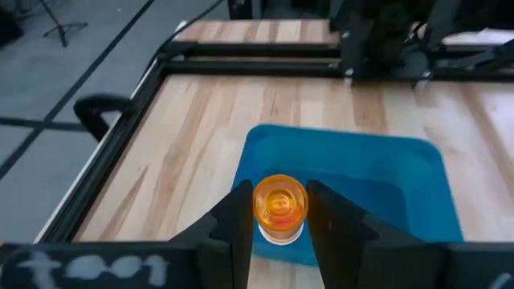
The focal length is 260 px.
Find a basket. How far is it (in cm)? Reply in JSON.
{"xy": [418, 160], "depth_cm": 25.7}
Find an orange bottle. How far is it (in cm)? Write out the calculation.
Location: (281, 205)
Endpoints: (280, 174), (280, 244)
Apparent span = 244 − 174 = 70 px
True span ≈ 2.7 cm
Distance = focal length × true span ÷ apparent span = 260 × 2.7 ÷ 70 = 10.0 cm
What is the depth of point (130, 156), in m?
0.348
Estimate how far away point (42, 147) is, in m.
1.459
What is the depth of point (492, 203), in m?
0.267
